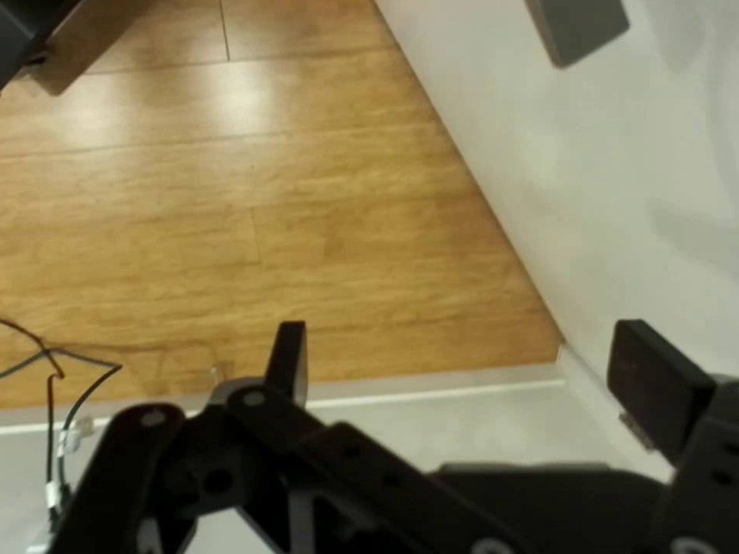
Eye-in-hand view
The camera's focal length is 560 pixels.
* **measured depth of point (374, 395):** 47.3 inches
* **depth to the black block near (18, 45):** 34.8 inches
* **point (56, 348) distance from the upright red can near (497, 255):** Can't see any upright red can
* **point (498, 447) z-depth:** 40.6 inches
